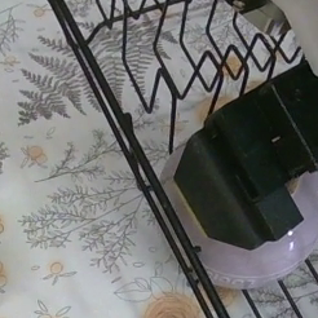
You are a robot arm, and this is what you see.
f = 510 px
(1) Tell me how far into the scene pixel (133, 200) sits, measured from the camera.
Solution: 378 mm
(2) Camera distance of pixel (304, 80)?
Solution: 221 mm
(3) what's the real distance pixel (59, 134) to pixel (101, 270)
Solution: 115 mm
